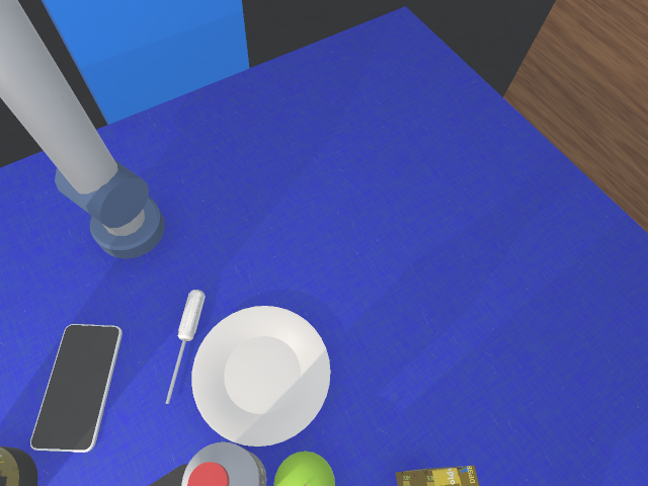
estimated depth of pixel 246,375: 58.4 centimeters
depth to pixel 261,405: 56.8 centimeters
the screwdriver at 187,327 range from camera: 59.2 centimeters
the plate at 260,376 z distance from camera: 58.5 centimeters
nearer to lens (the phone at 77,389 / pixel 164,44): The phone at 77,389
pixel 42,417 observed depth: 54.5 centimeters
